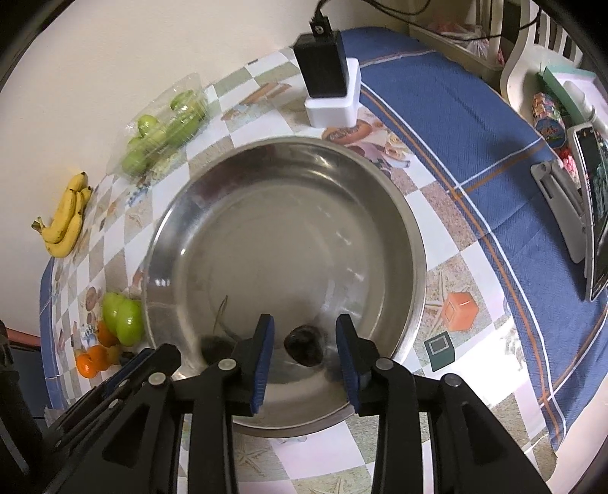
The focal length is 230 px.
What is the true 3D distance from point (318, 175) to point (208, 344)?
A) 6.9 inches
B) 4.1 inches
A
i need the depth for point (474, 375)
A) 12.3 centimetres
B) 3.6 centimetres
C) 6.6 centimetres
A
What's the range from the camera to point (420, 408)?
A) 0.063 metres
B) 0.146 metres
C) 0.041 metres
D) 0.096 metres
A
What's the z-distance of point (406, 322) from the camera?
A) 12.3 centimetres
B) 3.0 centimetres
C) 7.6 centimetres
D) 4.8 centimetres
A
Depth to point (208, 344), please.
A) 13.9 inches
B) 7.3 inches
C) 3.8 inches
B
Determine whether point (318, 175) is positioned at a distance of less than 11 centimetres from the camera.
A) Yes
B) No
B
